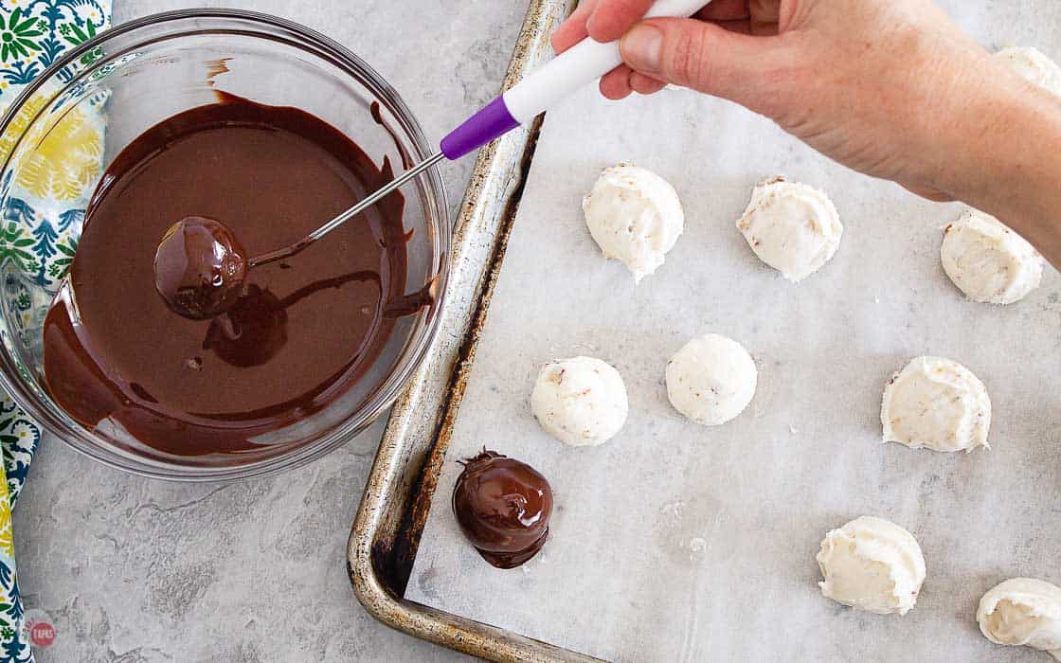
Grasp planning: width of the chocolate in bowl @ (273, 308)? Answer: About 12 centimeters
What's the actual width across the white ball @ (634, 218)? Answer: About 3 centimeters
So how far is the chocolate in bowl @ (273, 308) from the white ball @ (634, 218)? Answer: About 12 centimeters
